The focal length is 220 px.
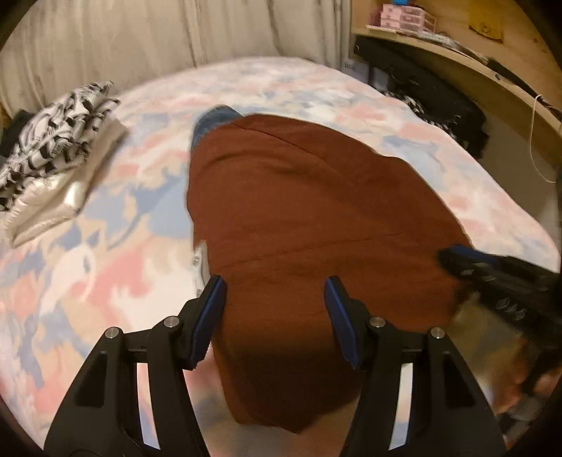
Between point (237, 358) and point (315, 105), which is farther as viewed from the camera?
point (315, 105)

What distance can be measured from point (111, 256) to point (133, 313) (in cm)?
8.6

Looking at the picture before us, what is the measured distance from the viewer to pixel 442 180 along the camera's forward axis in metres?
0.298

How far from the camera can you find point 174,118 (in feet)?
1.458

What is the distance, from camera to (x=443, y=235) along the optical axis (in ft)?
0.600

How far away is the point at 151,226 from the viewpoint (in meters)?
0.232

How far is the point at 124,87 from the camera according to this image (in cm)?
85.8

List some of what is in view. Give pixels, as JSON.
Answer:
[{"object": "pale curtain", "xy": [175, 31]}, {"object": "wooden desk", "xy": [456, 59]}, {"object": "rust-brown garment", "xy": [316, 218]}]

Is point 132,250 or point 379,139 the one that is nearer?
point 132,250

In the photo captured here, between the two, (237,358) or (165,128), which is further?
(165,128)

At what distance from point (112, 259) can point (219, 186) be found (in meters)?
0.165

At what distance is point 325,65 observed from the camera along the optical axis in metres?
1.043

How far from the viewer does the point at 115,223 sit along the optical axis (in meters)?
0.237

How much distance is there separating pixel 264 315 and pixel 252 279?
23 millimetres

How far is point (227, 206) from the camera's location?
16.0 centimetres

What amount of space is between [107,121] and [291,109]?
0.419 metres

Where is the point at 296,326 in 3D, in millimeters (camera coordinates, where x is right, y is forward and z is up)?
(10, 100, -51)

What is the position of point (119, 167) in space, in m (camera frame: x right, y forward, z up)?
(-0.298, 0.323, 0.105)
